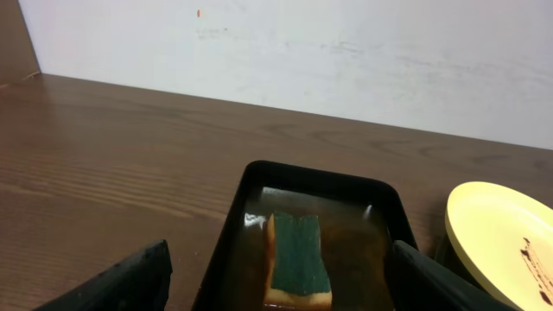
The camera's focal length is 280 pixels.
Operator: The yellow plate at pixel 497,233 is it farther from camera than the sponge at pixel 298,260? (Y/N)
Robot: Y
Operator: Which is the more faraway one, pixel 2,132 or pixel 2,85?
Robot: Pixel 2,85
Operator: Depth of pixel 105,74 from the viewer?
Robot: 23.5 inches
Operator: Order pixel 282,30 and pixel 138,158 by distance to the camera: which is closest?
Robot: Pixel 138,158
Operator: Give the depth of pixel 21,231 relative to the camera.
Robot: 10.7 inches
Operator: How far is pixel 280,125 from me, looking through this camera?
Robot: 21.4 inches
